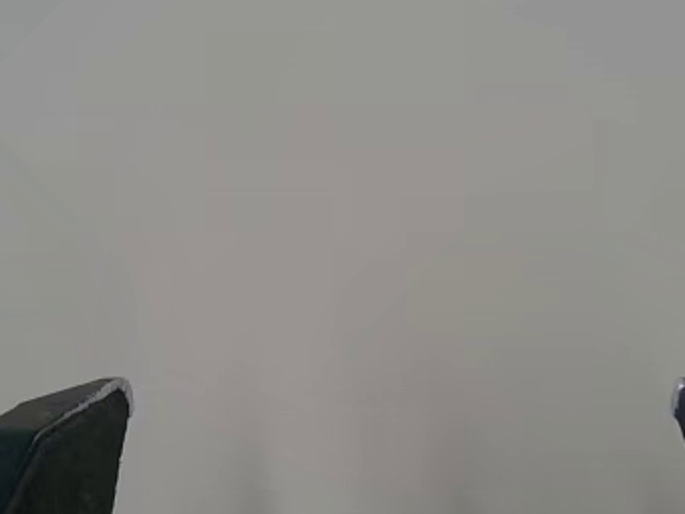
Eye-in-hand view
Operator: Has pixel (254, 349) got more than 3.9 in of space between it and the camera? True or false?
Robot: true
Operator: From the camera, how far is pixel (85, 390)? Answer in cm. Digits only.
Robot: 9.1
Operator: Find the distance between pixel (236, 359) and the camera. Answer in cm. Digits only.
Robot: 16.8
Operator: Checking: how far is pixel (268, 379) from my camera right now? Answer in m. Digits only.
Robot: 0.165
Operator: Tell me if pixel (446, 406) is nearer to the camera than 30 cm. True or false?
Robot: true
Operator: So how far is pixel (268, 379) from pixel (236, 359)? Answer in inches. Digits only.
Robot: 0.3
